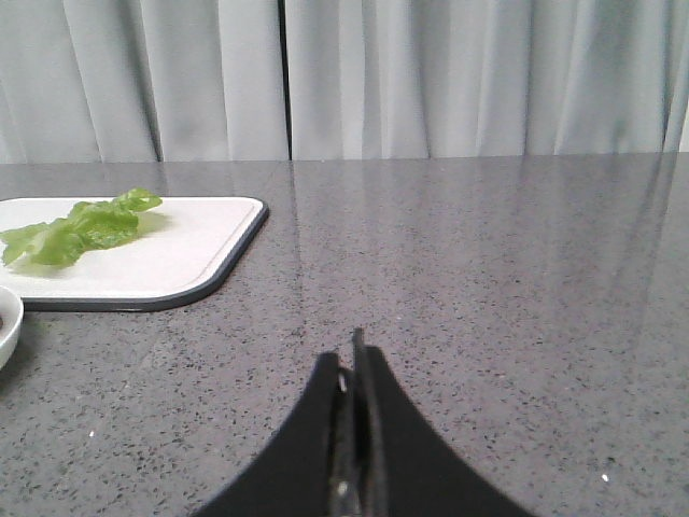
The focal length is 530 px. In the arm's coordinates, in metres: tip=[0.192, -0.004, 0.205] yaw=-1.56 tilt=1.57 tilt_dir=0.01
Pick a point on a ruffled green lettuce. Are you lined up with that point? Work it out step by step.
Ruffled green lettuce: at (75, 228)
Going straight down, the gripper lands: below the image
Offset right in the image ≈ -0.239 m
Offset up in the image ≈ 0.335 m
Image right, in the arm's axes = (cos(yaw), sin(yaw)) = (cos(-1.56), sin(-1.56)) = (0.011, -1.000)
Image up, in the arm's axes = (-sin(yaw), cos(yaw)) = (1.000, 0.011)
Move = offset right × image right + offset up × image up = -0.239 × (0.011, -1.000) + 0.335 × (1.000, 0.011) = (0.332, 0.243) m
New position = tip + move = (0.192, -0.004) + (0.332, 0.243) = (0.524, 0.239) m
Length of the move = √(0.332² + 0.243²) = 0.411 m
Lined up (within 0.02 m)? 0.411 ≥ 0.02, so no
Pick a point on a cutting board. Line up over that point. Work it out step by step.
Cutting board: at (163, 260)
Going straight down, the gripper lands: below the image
Offset right in the image ≈ -0.154 m
Offset up in the image ≈ 0.293 m
Image right, in the arm's axes = (cos(yaw), sin(yaw)) = (cos(-1.56), sin(-1.56)) = (0.011, -1.000)
Image up, in the arm's axes = (-sin(yaw), cos(yaw)) = (1.000, 0.011)
Move = offset right × image right + offset up × image up = -0.154 × (0.011, -1.000) + 0.293 × (1.000, 0.011) = (0.291, 0.157) m
New position = tip + move = (0.192, -0.004) + (0.291, 0.157) = (0.483, 0.153) m
Length of the move = √(0.291² + 0.157²) = 0.331 m
Already lined up (within 0.02 m)? 0.331 ≥ 0.02, so no
